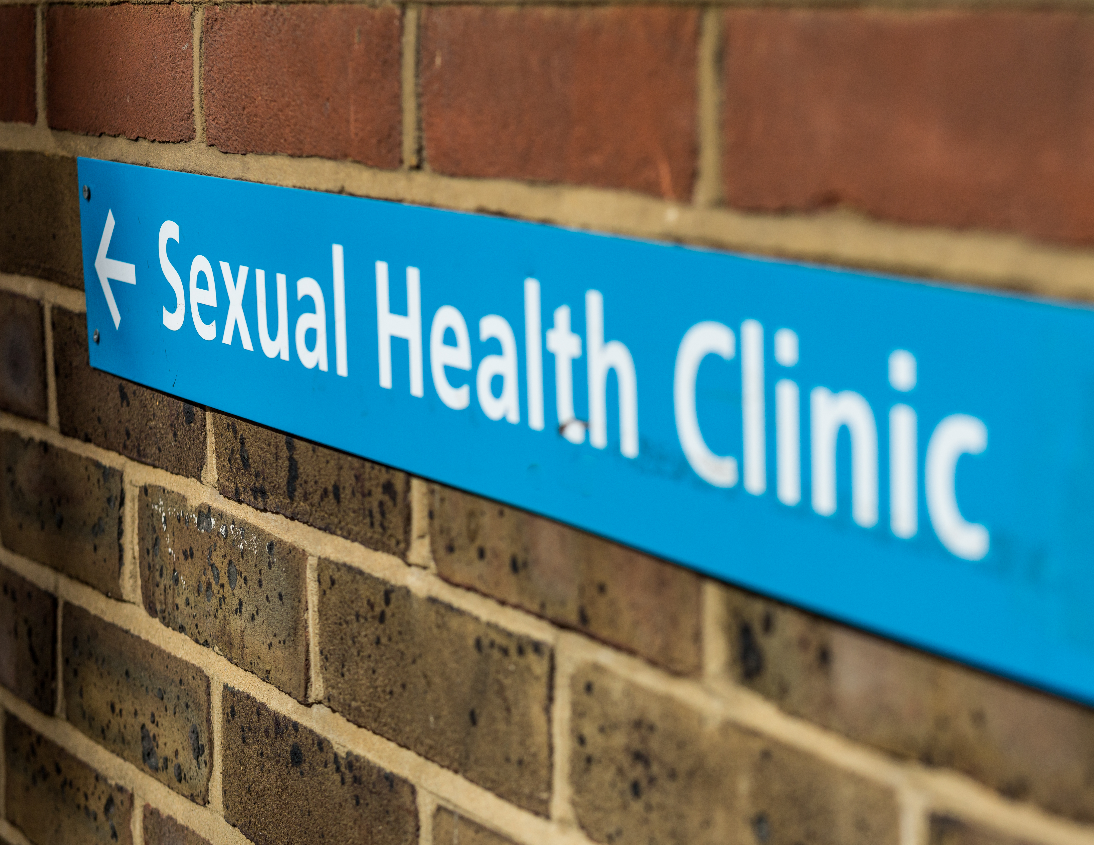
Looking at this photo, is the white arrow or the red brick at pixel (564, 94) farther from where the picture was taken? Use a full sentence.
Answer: Of the white arrow and the red brick at pixel (564, 94), the more remote from the camera is the white arrow.
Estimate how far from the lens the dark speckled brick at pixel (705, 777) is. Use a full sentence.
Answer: The dark speckled brick at pixel (705, 777) sits 70.8 cm from the camera.
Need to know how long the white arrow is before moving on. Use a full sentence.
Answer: From one end to the other, the white arrow is roughly 5.7 cm.
